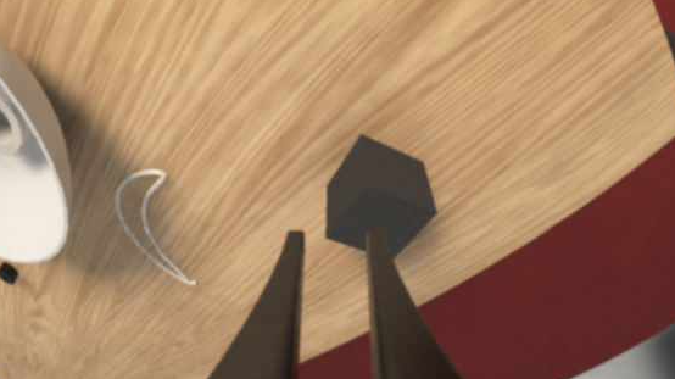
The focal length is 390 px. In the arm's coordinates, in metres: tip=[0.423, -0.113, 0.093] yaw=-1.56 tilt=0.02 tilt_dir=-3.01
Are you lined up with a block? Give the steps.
Block: at (378, 196)
Spot straight below the gripper: (335, 67)
Offset right in the picture: about 0.022 m
Offset up in the picture: about -0.051 m
Picture right, in the arm's axes = (cos(yaw), sin(yaw)) = (cos(-1.56), sin(-1.56)) = (0.011, -1.000)
Picture up, in the arm's axes = (-sin(yaw), cos(yaw)) = (1.000, 0.011)
Move = offset right * picture right + offset up * picture up = 0.022 * (0.011, -1.000) + (-0.051) * (1.000, 0.011) = (-0.051, -0.023) m
Target = tip + move = (0.423, -0.113) + (-0.051, -0.023) = (0.372, -0.136) m
Length of the move = sqrt((-0.051)^2 + (-0.023)^2) = 0.056 m
Lined up (within 0.02 m)? 0.056 >= 0.02, so no
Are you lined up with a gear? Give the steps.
Gear: at (7, 273)
Spot straight below the gripper: (335, 67)
Offset right in the picture: about -0.371 m
Offset up in the picture: about -0.203 m
Picture right, in the arm's axes = (cos(yaw), sin(yaw)) = (cos(-1.56), sin(-1.56)) = (0.011, -1.000)
Picture up, in the arm's axes = (-sin(yaw), cos(yaw)) = (1.000, 0.011)
Move = offset right * picture right + offset up * picture up = -0.371 * (0.011, -1.000) + (-0.203) * (1.000, 0.011) = (-0.207, 0.369) m
Target = tip + move = (0.423, -0.113) + (-0.207, 0.369) = (0.216, 0.256) m
Length of the move = sqrt((-0.207)^2 + 0.369^2) = 0.423 m
Lined up (within 0.02 m)? 0.423 >= 0.02, so no
